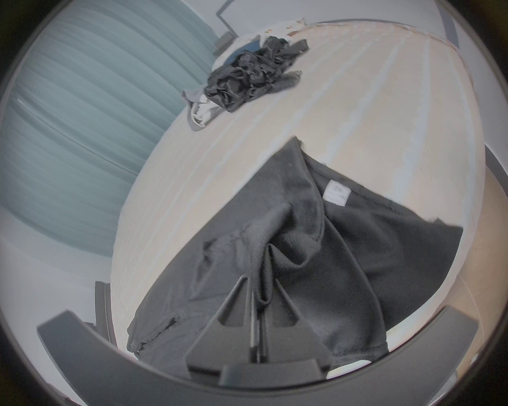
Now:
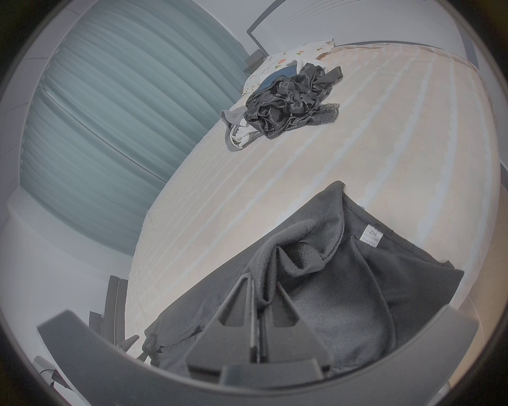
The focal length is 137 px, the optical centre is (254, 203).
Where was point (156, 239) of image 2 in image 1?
[129, 234]
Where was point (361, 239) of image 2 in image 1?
[324, 197]
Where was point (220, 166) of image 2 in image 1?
[184, 148]
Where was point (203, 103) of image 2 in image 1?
[171, 89]
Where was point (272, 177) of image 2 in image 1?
[230, 148]
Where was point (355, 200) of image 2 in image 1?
[315, 157]
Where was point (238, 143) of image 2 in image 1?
[200, 121]
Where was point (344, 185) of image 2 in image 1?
[301, 142]
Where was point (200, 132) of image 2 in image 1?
[170, 119]
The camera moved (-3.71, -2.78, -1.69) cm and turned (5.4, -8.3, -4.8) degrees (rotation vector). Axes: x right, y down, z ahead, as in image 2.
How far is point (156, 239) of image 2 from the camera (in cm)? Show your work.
Same point in image 1: (129, 234)
Lens distortion: too large to triangulate
Depth by eye: about 58.3 cm
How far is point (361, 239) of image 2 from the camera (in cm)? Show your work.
Same point in image 1: (324, 197)
Lens distortion: too large to triangulate
Depth by eye: about 12.3 cm
